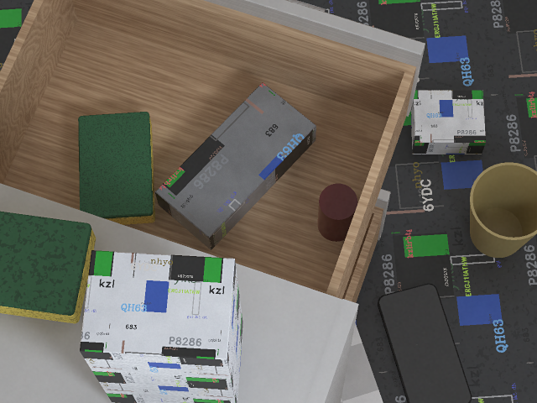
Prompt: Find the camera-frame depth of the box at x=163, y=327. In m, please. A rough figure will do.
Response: 0.8 m

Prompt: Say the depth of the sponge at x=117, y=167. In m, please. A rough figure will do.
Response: 1.2 m

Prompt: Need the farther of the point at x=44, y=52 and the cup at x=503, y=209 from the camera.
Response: the cup at x=503, y=209

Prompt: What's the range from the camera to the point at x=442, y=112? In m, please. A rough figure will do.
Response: 1.5 m

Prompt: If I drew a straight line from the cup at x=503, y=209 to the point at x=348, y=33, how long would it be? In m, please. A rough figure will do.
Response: 0.5 m

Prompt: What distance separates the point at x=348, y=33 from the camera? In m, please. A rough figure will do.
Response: 1.1 m

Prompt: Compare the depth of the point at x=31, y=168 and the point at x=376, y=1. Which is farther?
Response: the point at x=376, y=1

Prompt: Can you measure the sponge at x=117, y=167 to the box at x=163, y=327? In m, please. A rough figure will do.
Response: 0.4 m

